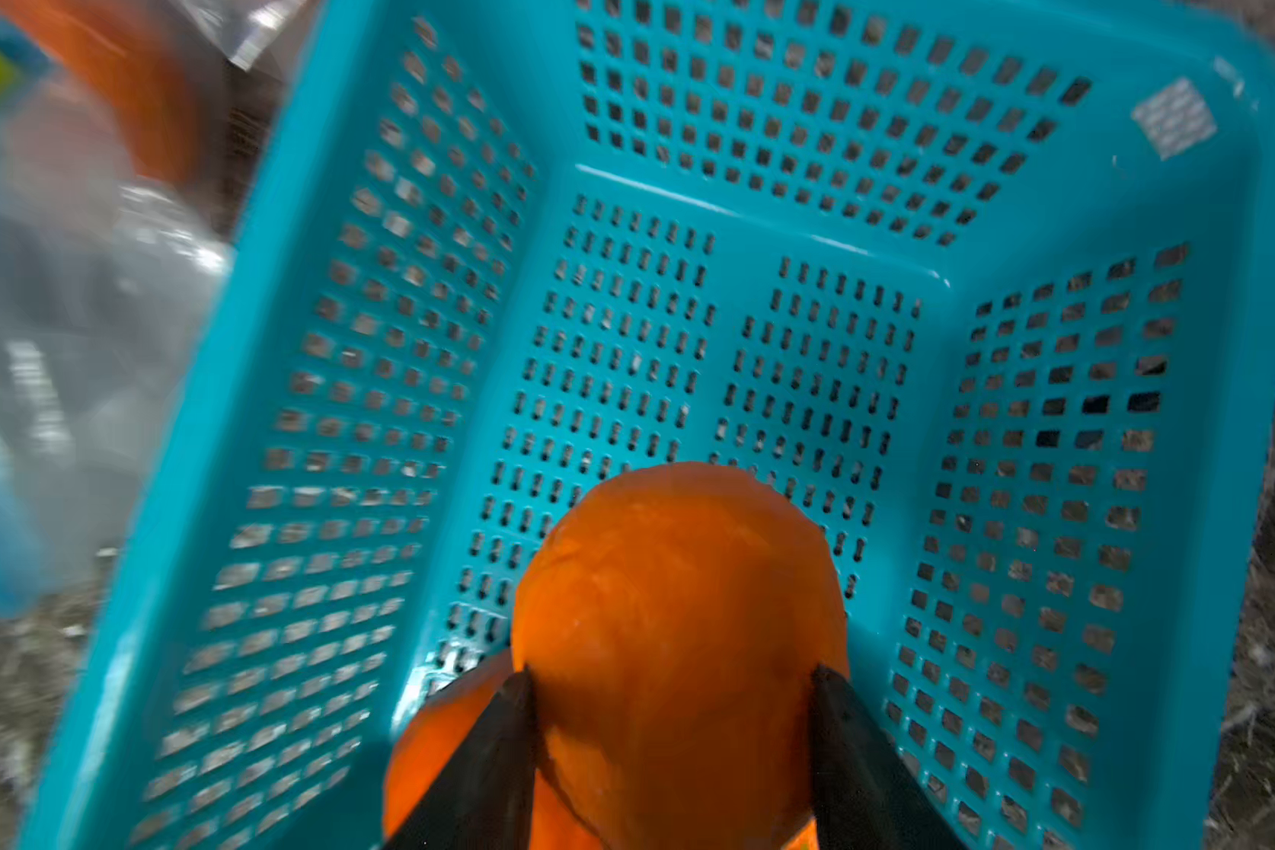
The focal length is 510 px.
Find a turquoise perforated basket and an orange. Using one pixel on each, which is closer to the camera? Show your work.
Turquoise perforated basket: pixel (857, 216), depth ≈ 22.3 cm
Orange: pixel (680, 607), depth ≈ 8.4 cm
Depths: 8.4 < 22.3
Closer to the camera: orange
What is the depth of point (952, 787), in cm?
18.6
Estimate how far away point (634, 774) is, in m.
0.079
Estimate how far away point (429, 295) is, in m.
0.190
